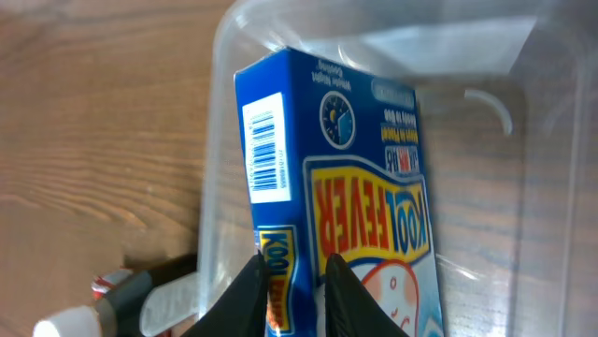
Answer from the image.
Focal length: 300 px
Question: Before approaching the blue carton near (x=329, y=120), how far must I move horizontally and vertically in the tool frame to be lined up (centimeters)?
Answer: right 1.1, then up 4.3

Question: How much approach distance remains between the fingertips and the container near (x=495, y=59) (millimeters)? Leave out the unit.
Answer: 101

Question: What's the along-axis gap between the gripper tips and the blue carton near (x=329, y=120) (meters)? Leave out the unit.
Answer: 0.026

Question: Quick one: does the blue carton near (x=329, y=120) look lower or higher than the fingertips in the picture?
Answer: higher

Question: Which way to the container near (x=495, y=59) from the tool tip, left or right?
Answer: right

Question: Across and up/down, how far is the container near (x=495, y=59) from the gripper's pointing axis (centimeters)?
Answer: right 10.7, then up 5.7

